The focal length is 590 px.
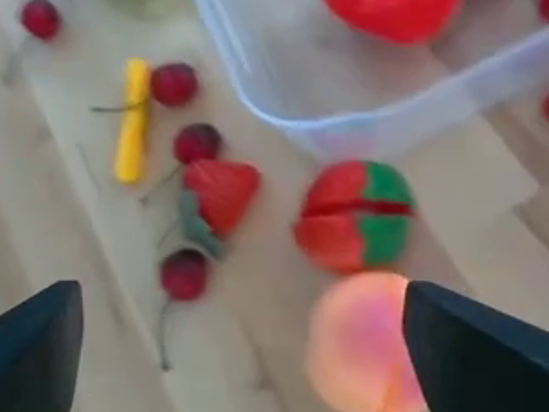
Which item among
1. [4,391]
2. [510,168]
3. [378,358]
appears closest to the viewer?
[4,391]

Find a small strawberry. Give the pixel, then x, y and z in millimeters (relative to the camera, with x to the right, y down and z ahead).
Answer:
[220,191], at (-23, -6, 248)

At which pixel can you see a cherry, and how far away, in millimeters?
[184, 276], 253 millimeters

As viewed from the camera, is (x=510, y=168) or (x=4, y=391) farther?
(x=510, y=168)

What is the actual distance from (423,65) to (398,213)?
0.08m

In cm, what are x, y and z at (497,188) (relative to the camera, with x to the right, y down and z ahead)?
(8.8, -0.7, 24.6)

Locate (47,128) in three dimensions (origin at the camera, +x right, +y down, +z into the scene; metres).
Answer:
(-0.124, -0.042, 0.309)

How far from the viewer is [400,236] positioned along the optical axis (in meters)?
0.23

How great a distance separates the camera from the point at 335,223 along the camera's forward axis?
0.22 meters

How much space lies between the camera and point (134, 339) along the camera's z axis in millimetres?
269

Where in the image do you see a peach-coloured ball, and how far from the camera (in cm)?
[368, 346], 20.2 cm

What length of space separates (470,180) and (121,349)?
17.1 centimetres

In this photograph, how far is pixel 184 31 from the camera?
30.0 centimetres

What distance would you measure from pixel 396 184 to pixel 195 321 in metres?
0.11

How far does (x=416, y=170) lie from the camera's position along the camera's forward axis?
25.6 centimetres

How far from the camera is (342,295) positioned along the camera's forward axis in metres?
0.21

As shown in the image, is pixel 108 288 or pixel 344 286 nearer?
pixel 344 286

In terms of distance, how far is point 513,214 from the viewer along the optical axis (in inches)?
9.55

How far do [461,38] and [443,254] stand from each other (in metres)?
0.09

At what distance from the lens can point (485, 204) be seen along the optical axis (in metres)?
0.25
